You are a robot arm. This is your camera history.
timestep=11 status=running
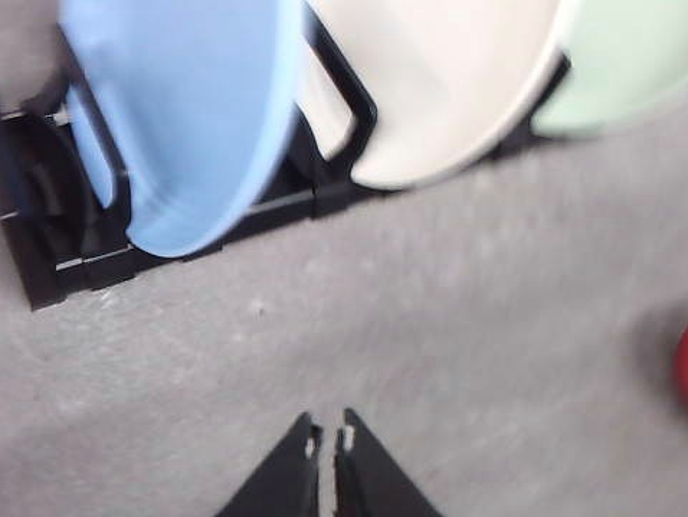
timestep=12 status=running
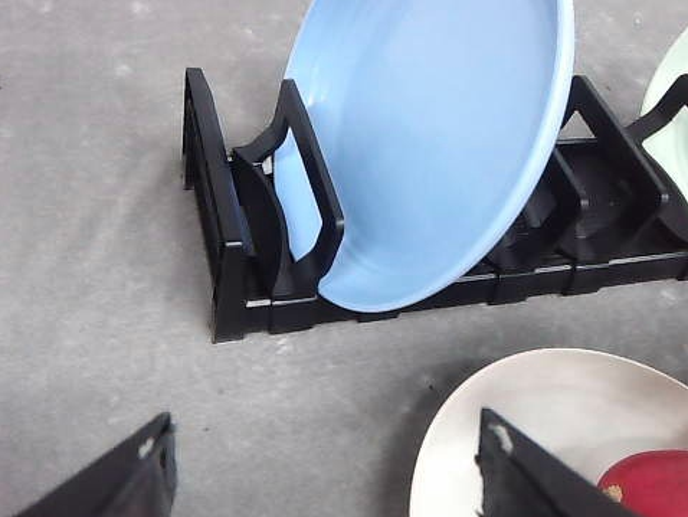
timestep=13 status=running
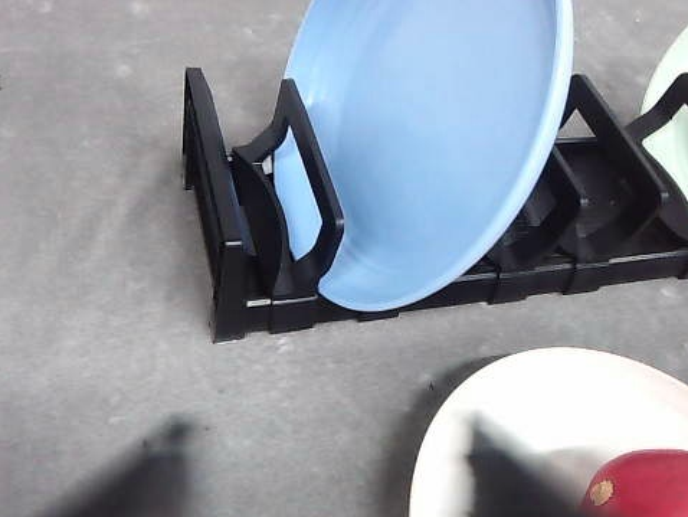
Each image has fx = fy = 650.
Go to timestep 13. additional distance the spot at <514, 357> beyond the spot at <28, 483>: 63 millimeters
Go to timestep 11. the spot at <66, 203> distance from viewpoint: 346 millimeters
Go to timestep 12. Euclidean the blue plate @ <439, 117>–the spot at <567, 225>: 99 millimeters
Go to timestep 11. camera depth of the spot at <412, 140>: 380 millimeters
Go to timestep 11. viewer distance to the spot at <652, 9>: 425 millimeters
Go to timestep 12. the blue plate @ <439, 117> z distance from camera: 312 millimeters
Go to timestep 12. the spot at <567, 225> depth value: 355 millimeters
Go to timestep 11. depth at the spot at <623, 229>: 450 millimeters
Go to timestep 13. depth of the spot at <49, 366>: 310 millimeters
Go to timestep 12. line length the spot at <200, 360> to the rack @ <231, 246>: 78 millimeters
